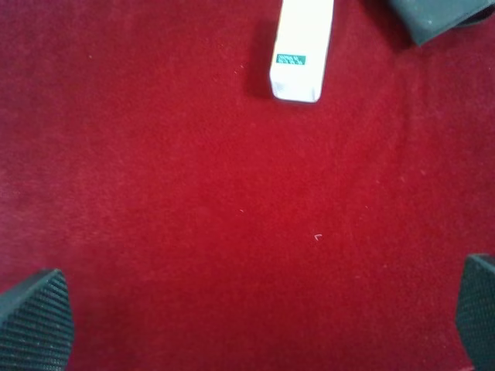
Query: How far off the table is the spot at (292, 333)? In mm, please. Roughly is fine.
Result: roughly 0 millimeters
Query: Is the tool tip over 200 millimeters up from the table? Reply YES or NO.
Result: YES
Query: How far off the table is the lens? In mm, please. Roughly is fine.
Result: roughly 378 millimeters
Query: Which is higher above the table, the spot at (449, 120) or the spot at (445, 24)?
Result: the spot at (445, 24)
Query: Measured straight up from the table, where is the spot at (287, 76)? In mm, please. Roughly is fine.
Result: roughly 38 millimeters
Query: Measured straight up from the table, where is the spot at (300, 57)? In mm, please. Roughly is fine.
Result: roughly 41 millimeters
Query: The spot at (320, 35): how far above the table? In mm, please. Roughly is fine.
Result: roughly 41 millimeters
